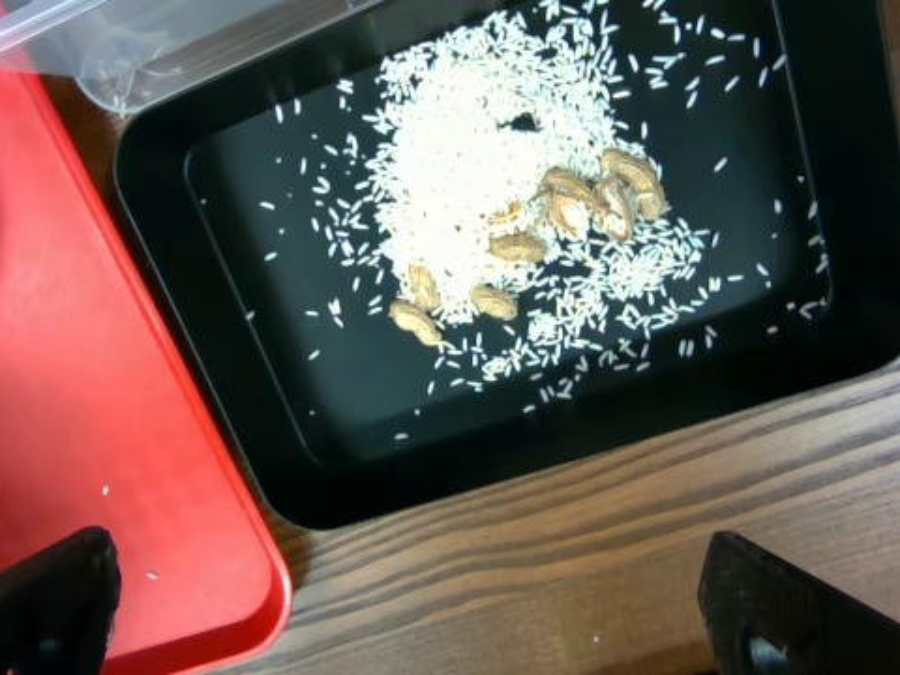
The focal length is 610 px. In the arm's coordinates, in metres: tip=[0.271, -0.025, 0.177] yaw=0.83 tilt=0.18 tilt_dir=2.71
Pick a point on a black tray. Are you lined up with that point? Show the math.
Black tray: at (809, 128)
Where the gripper would land: (434, 310)
Error right in the image ≈ 0.146 m
Error up in the image ≈ 0.077 m
Image right, in the arm's axes = (cos(yaw), sin(yaw)) = (cos(0.83), sin(0.83)) = (0.675, 0.738)
Image up, in the arm's axes = (-sin(yaw), cos(yaw)) = (-0.738, 0.675)
Move = error right × image right + error up × image up = 0.146 × (0.675, 0.738) + 0.077 × (-0.738, 0.675) = (0.042, 0.160) m
Target = tip + move = (0.271, -0.025) + (0.042, 0.160) = (0.313, 0.135) m
Distance to move = √(0.042² + 0.160²) = 0.165 m
Lined up (within 0.02 m)? 0.165 ≥ 0.02, so no
